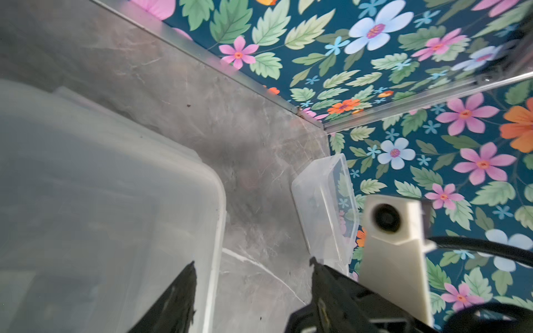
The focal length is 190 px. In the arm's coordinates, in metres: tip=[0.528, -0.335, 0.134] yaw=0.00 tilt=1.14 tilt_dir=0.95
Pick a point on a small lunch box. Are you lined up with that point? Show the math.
Small lunch box: pixel (100, 201)
Spot straight below the gripper: (157, 261)
Gap right in the image ≈ -0.049 m
Gap up in the image ≈ 0.040 m
Image right, in the arm's axes = (cos(yaw), sin(yaw)) = (cos(0.00), sin(0.00)) = (1.000, 0.000)
Image up, in the arm's axes = (-sin(yaw), cos(yaw)) = (0.000, 1.000)
Move = gap right × image right + gap up × image up = -0.049 × (1.000, 0.000) + 0.040 × (0.000, 1.000) = (-0.049, 0.040) m
Target = tip + move = (0.528, -0.335) + (-0.049, 0.040) = (0.479, -0.295) m
Length of the move = √((-0.049)² + 0.040²) = 0.063 m
Lined up (within 0.02 m)? 0.063 ≥ 0.02, so no
